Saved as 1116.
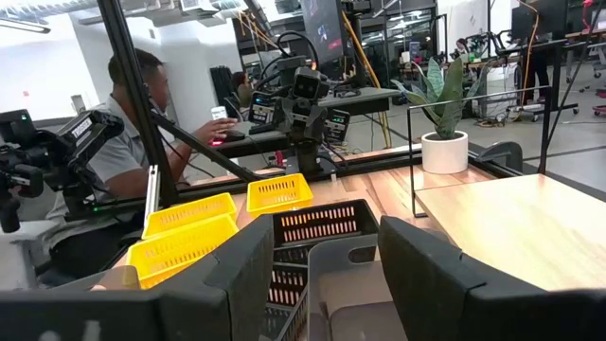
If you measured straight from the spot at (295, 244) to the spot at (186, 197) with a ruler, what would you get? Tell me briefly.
Roughly 434mm.
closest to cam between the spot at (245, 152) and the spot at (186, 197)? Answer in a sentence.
That's the spot at (186, 197).
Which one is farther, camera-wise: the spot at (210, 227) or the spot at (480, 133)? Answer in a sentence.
The more distant is the spot at (480, 133).
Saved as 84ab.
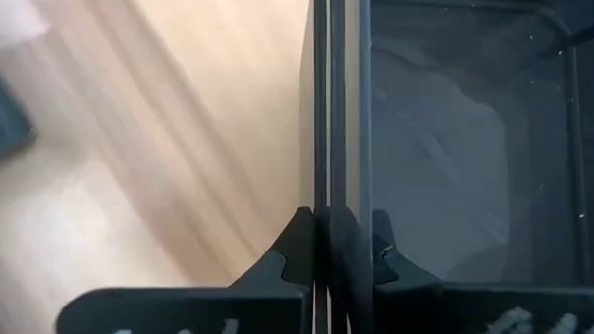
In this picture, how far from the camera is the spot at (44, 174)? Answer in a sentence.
I'd say 216mm.
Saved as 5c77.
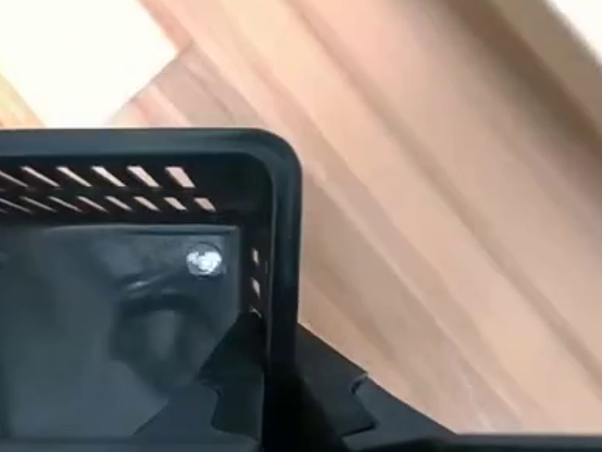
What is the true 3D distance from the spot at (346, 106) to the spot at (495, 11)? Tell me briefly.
43mm or so.
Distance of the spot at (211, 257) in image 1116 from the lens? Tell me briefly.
Maybe 71mm.
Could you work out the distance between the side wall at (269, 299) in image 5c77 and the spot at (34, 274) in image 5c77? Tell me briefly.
Straight line: 91mm.
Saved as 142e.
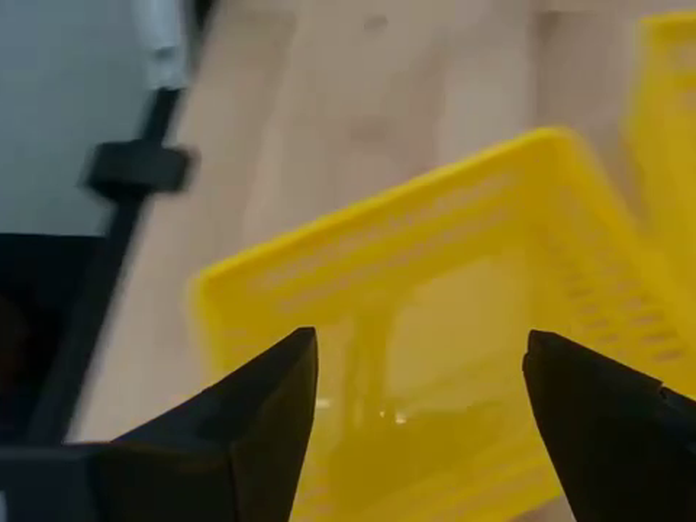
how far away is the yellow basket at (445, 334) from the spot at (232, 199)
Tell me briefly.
Straight line: 130mm.
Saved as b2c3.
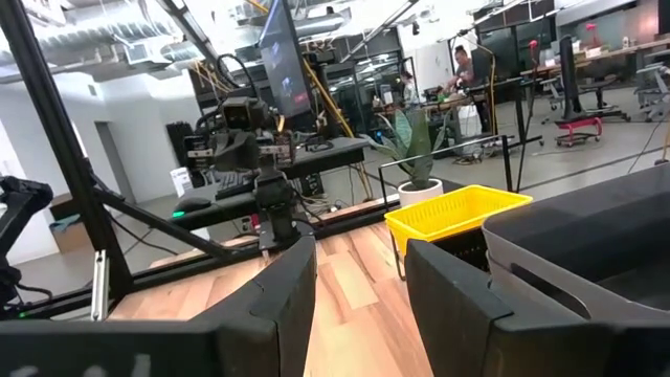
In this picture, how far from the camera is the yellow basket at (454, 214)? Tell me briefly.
Around 529mm.
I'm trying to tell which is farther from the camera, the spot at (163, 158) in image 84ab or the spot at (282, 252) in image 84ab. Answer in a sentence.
The spot at (163, 158) in image 84ab lies farther out.
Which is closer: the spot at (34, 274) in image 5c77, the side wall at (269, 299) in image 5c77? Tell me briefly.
Going with the side wall at (269, 299) in image 5c77.
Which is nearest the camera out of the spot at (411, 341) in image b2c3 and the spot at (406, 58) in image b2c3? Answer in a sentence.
The closer one is the spot at (411, 341) in image b2c3.
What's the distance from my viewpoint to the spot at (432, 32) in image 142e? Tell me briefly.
Around 266mm.
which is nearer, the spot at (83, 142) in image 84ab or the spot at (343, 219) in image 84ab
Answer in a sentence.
The spot at (343, 219) in image 84ab is nearer the lens.
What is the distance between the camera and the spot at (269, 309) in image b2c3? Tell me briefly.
Maybe 61mm.
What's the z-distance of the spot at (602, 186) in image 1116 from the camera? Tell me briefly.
Looks like 2073mm.
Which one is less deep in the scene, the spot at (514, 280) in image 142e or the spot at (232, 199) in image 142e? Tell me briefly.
The spot at (514, 280) in image 142e, I think.
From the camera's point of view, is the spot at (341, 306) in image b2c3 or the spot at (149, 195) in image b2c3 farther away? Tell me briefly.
Looks like the spot at (149, 195) in image b2c3.
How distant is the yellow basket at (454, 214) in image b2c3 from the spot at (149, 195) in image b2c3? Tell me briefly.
About 5469mm apart.
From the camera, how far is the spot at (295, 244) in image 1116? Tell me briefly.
Close to 455mm.
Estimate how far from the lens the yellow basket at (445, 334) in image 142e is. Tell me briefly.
Close to 205mm.
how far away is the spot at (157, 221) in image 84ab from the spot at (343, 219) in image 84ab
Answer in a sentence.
It's about 198mm.
